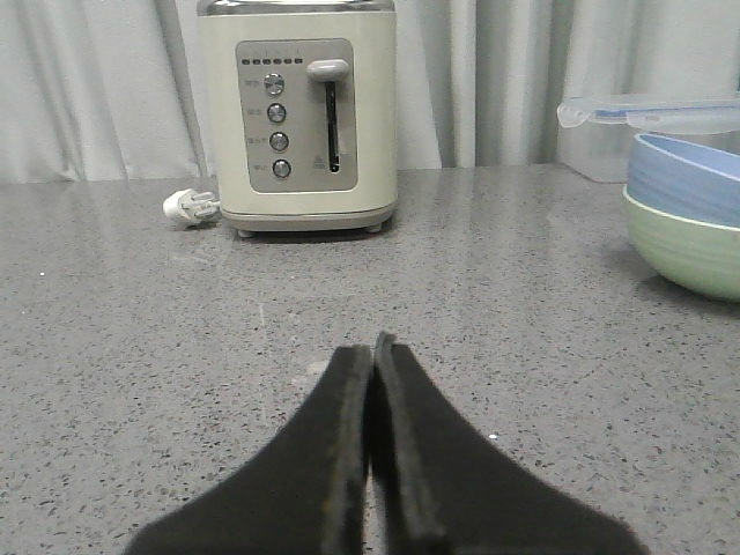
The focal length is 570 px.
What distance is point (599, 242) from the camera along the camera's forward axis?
1.434ft

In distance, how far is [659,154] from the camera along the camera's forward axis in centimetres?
31.6

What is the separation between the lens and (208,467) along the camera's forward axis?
223 mm

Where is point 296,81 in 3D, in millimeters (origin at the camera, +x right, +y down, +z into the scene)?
(-53, -120, 401)

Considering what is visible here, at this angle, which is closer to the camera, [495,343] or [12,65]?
[495,343]

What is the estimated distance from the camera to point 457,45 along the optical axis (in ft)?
2.13

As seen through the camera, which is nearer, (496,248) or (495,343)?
(495,343)

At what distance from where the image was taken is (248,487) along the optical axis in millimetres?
68

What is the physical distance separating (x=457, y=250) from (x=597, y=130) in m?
0.25

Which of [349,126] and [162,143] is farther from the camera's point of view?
[162,143]

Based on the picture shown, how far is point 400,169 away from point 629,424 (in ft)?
1.59

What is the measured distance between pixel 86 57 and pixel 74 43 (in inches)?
0.68

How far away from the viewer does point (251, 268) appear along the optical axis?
40.9 centimetres

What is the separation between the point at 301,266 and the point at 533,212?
228 mm

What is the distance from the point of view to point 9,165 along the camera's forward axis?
2.192 ft

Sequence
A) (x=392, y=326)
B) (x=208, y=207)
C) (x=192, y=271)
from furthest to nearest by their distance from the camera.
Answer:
(x=208, y=207) > (x=192, y=271) > (x=392, y=326)

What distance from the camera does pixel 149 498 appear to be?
209 mm

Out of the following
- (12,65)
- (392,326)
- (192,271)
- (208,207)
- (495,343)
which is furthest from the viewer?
(12,65)

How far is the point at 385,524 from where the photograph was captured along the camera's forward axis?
0.292 ft

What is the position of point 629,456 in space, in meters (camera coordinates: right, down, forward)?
(0.100, 0.079, 0.222)

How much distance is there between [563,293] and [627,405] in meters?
0.11

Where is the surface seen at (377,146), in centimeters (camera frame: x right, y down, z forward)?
(0.5, -8.0, 42.7)

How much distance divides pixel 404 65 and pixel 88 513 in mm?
560
